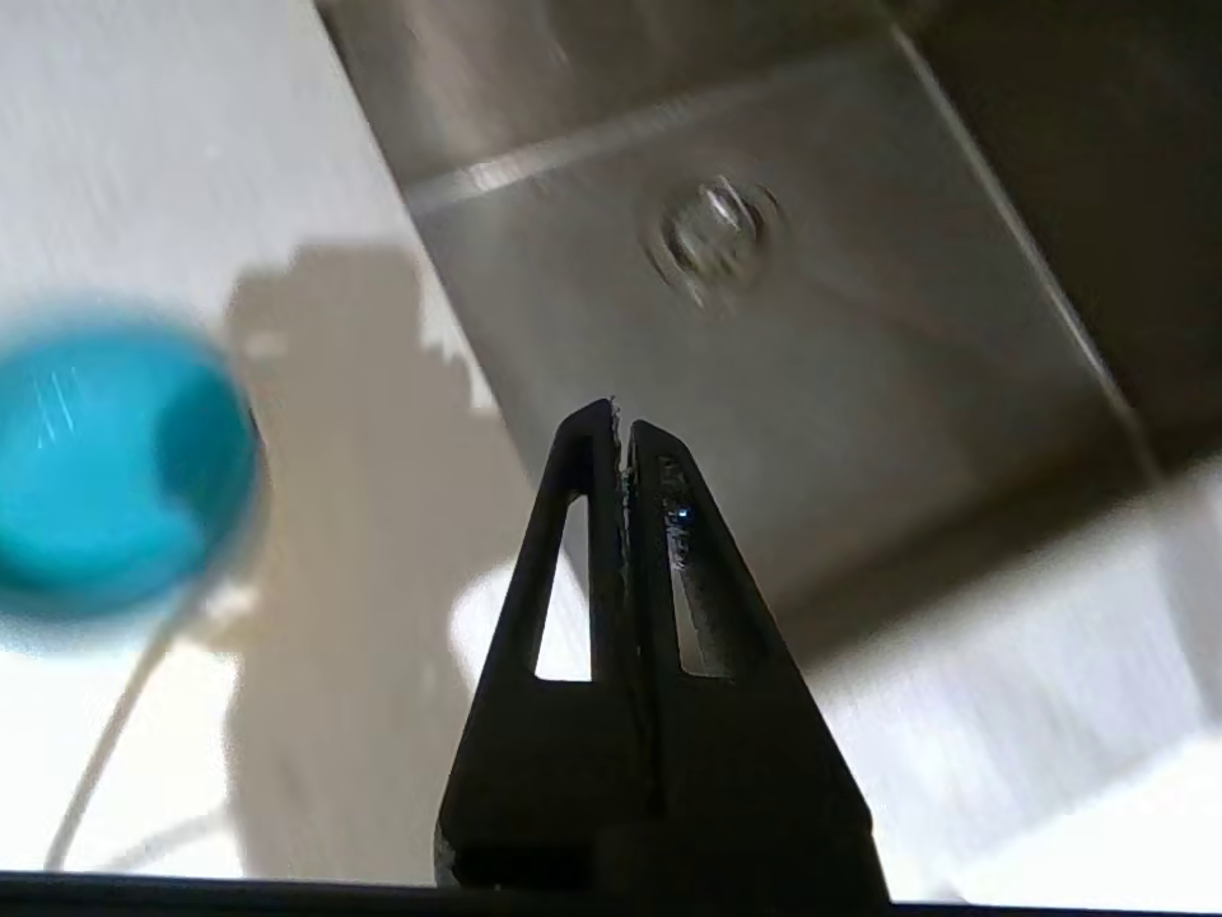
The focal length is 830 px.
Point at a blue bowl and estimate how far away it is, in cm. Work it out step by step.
Position in the image: (77, 469)
Endpoints: (4, 353), (141, 600)
Size in pixels = sqrt((141 - 4)^2 + (600 - 353)^2) = 282 px
Physical size ≈ 9.7 cm
Depth = focal length * physical size / size in pixels = 830 * 9.7 / 282 = 28.5 cm
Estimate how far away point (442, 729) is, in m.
0.334
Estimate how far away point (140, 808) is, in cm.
31.5
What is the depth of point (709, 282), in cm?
63.1
